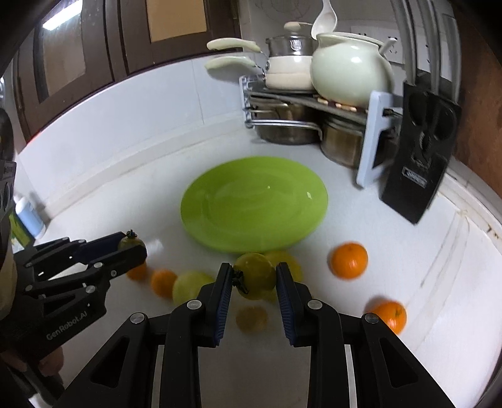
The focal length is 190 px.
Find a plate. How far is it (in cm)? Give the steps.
Pixel: (250, 204)
Edges: (180, 207), (327, 202)
Span in pixels = √((327 − 180)² + (207 − 202)²) = 147 px
Actual span ≈ 21.4 cm
Depth = focal length × actual span ÷ span in pixels = 190 × 21.4 ÷ 147 = 27.7 cm
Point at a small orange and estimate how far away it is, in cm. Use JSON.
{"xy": [349, 258], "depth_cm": 17.4}
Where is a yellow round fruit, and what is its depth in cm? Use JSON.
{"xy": [295, 268], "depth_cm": 16.6}
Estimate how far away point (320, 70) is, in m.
0.233
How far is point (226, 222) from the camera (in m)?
0.265
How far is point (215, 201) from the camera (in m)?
0.301
